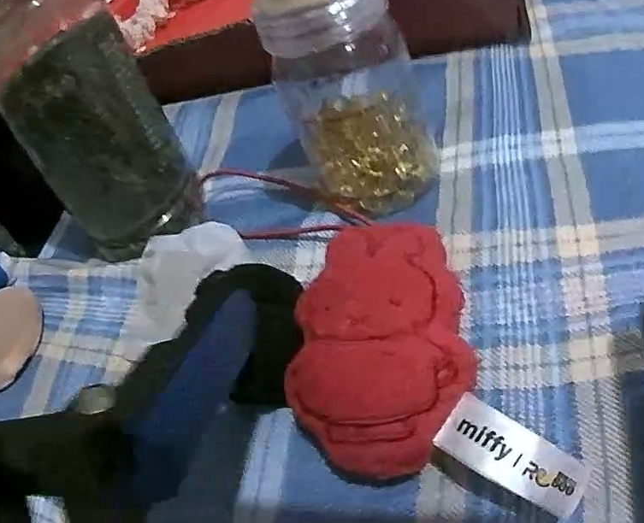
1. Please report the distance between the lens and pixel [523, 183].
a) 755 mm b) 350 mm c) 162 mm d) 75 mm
c
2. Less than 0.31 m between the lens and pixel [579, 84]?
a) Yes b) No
a
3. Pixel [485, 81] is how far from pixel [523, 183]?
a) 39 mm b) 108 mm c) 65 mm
c
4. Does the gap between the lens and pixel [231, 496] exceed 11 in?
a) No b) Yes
a
